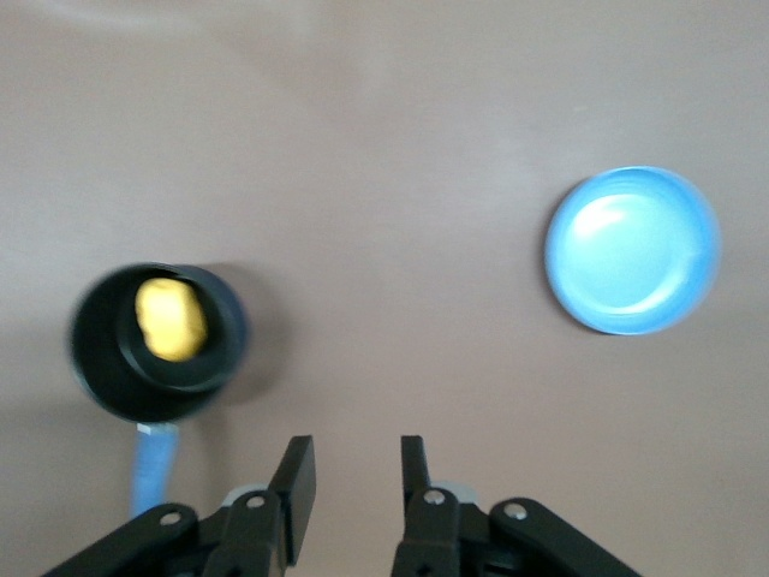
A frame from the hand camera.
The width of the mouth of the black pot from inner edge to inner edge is 0.158 meters.
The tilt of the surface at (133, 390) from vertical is 5 deg.
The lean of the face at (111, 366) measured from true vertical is 1 deg.
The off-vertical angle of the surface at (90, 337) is 2 deg.
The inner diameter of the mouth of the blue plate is 0.188 meters.
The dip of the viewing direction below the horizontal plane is 85 deg.
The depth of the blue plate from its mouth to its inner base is 0.014 meters.
